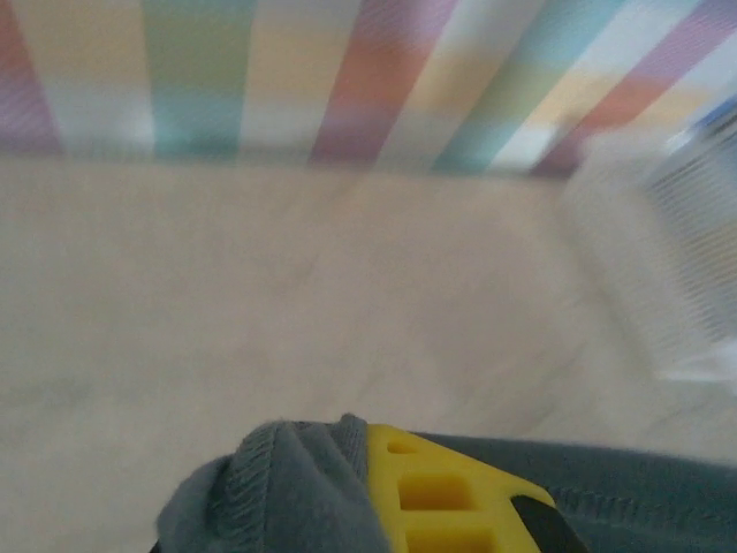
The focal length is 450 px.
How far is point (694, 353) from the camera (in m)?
0.50
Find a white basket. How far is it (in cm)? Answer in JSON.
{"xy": [651, 201], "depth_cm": 71.7}
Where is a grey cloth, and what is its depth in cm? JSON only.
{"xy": [313, 515], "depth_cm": 5.9}
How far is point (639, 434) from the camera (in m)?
0.53
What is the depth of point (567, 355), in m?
0.54
